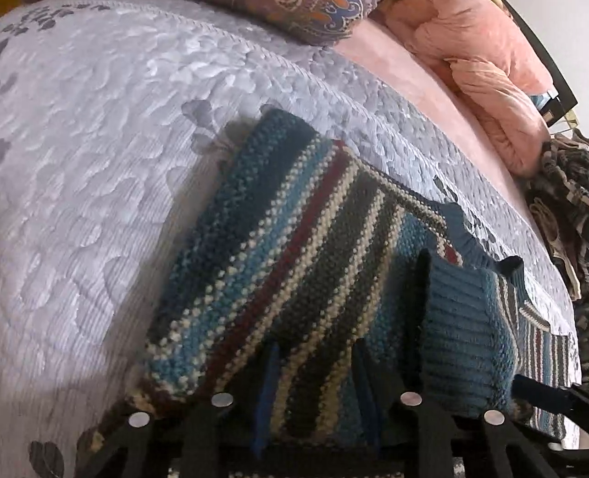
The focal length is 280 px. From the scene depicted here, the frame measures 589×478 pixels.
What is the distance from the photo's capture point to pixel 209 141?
162mm

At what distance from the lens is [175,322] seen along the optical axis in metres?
0.088

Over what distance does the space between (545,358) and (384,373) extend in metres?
0.349

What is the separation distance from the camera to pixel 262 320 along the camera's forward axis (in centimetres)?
10.8

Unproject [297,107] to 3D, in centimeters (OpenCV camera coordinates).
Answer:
(0.1, -10.9, 21.5)

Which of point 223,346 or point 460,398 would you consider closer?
point 223,346

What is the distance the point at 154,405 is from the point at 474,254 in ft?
0.901

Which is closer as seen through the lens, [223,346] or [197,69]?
[223,346]

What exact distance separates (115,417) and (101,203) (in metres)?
0.097

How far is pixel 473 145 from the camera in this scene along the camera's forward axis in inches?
19.09

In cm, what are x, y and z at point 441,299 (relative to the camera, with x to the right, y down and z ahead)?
(8.7, 3.4, 14.6)

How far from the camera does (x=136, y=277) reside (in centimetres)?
10.9

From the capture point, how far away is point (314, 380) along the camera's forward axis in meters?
0.110

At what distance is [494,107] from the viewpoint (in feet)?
1.791

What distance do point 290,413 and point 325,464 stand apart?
3.2 cm

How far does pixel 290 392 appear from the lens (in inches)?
4.09

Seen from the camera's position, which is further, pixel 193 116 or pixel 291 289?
pixel 193 116
